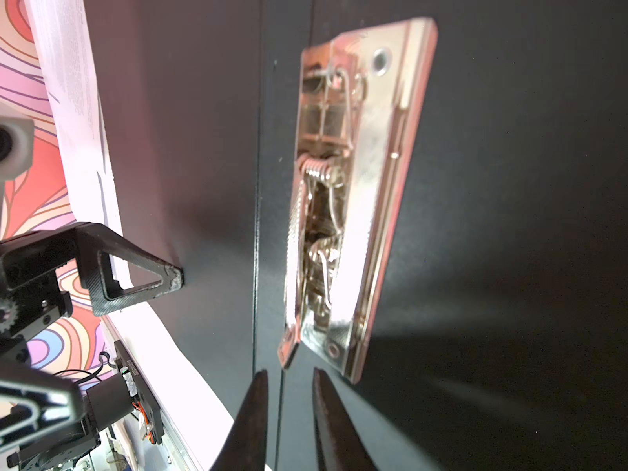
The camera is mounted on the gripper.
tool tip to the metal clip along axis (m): 0.014
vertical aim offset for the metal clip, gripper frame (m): up 0.065
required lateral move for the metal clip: right
